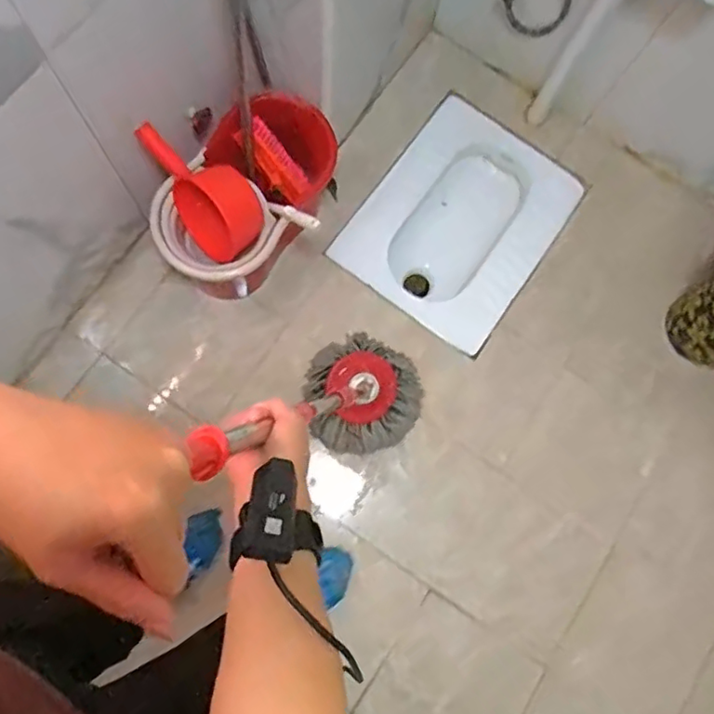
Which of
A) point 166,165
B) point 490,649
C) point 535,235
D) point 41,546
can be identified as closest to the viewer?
point 41,546

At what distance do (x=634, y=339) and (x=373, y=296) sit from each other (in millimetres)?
589

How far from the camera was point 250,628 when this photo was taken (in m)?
0.400

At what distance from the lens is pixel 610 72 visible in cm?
129.9

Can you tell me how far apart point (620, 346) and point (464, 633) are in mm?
706

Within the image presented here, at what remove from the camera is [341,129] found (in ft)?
4.791

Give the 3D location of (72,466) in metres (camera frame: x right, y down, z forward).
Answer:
(-0.122, 0.047, 0.255)

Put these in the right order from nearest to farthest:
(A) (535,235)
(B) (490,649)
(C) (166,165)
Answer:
(C) (166,165)
(B) (490,649)
(A) (535,235)

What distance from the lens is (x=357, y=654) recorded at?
1.224 m

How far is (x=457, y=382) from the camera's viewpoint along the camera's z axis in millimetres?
1328

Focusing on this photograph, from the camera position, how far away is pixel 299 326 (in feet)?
4.389

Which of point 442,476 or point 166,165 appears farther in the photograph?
point 442,476

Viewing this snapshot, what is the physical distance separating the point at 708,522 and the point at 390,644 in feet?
2.370

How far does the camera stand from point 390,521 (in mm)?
1272

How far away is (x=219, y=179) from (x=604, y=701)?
1.316 metres

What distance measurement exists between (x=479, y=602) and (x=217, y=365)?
2.495ft

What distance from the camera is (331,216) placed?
139.7 centimetres

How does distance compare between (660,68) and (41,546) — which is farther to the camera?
(660,68)

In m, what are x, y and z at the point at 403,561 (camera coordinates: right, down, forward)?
(0.099, 0.432, 1.256)

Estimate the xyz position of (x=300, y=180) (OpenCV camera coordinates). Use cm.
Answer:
(-11.7, -36.6, 123.1)

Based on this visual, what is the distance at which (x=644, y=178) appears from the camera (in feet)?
4.543

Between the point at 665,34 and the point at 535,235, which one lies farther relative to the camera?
the point at 535,235

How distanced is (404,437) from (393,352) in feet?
0.625
